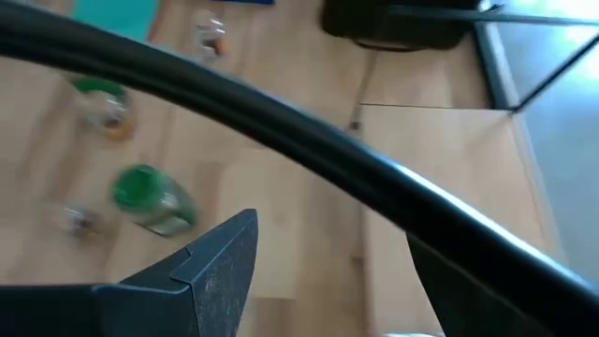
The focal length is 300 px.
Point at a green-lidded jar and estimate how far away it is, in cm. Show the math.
Pixel: (151, 197)
Endpoints: (142, 225), (169, 177)
Size in pixels = √((169 − 142)² + (225 − 177)²) = 55 px
Actual size ≈ 5.0 cm
Depth = focal length × actual size / size in pixels = 300 × 5.0 / 55 = 27.3 cm
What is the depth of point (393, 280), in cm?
29.9
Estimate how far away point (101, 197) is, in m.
0.366
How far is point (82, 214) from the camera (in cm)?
32.0
